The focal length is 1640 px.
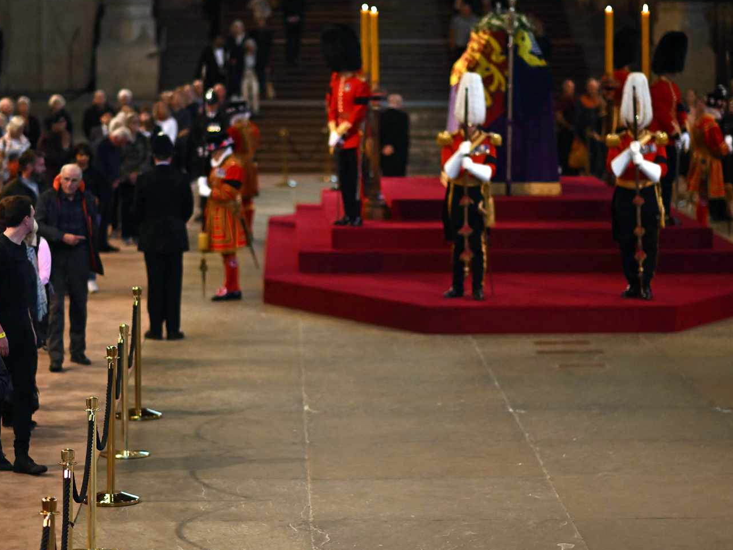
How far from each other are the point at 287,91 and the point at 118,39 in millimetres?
3964

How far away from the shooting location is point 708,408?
12264mm

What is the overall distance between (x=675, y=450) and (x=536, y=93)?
24.3ft

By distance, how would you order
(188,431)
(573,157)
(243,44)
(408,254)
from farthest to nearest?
(243,44)
(573,157)
(408,254)
(188,431)

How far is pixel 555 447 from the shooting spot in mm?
11171

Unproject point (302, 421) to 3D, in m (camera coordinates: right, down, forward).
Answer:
(-0.46, 1.05, 11.87)

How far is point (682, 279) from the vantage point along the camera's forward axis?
1678 cm

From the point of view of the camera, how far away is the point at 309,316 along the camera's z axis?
52.4 ft

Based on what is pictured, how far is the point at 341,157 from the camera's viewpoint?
56.9ft

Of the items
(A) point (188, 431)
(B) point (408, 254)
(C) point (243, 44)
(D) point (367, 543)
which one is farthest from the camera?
(C) point (243, 44)

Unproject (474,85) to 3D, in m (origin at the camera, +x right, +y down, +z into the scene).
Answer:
(0.98, -1.72, 15.00)

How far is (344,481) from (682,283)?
23.2ft

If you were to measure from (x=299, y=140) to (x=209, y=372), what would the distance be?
16.9 m

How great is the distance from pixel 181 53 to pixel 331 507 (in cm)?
2527

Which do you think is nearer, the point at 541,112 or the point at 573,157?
the point at 541,112

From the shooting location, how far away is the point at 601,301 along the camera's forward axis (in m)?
15.3

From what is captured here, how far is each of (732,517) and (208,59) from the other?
19.6m

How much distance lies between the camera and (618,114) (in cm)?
1638

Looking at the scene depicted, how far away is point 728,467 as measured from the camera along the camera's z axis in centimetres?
1067

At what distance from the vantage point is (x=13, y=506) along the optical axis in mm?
9603

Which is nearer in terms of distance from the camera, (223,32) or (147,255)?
(147,255)

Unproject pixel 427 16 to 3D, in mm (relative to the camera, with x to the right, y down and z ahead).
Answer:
(1288, -5508, 35151)

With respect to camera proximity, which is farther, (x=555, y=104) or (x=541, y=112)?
(x=555, y=104)
